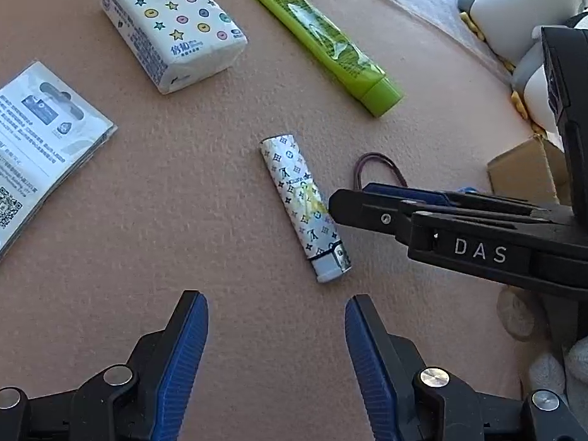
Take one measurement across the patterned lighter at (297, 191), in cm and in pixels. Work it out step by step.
Actual size ≈ 8.1 cm
Opposite edges: (273, 137), (337, 277)
Size in the image = √((337 − 273)² + (277 − 137)²) = 154 px
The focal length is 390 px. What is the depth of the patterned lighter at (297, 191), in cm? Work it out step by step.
Distance = focal length × actual size ÷ size in the image = 390 × 8.1 ÷ 154 = 20.5 cm
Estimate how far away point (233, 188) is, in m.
0.193
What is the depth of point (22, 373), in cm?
11.5
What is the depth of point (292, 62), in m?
0.252
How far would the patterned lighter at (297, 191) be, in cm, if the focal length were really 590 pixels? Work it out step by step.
Distance = focal length × actual size ÷ size in the image = 590 × 8.1 ÷ 154 = 31.0 cm
